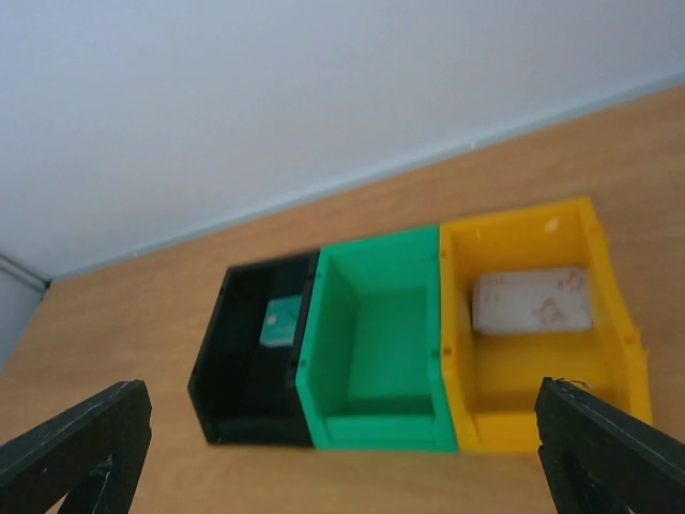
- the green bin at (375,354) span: 18.4 centimetres
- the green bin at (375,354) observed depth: 41.3 centimetres
